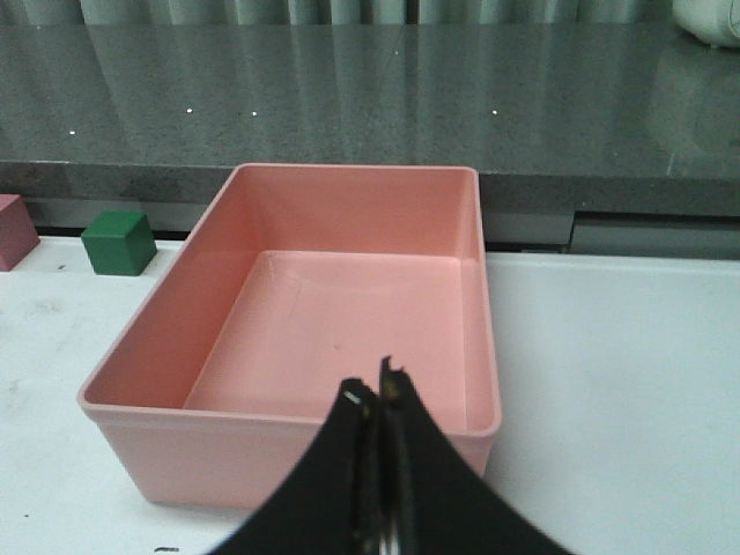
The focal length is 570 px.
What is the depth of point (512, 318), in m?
0.524
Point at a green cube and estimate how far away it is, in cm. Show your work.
Location: (119, 239)
Edge pixels: (118, 212), (118, 274)
Span in pixels = 274 - 212 = 62 px
Physical span ~ 6.6 cm
Distance = focal length * physical span / span in pixels = 570 * 6.6 / 62 = 60.7 cm
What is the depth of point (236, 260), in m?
0.552
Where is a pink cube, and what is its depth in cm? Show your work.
Location: (19, 237)
Edge pixels: (19, 197), (19, 261)
Span in pixels = 261 - 197 = 64 px
Physical span ~ 7.1 cm
Distance = focal length * physical span / span in pixels = 570 * 7.1 / 64 = 63.2 cm
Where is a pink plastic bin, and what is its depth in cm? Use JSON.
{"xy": [315, 272], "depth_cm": 58.5}
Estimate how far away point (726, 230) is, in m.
0.581
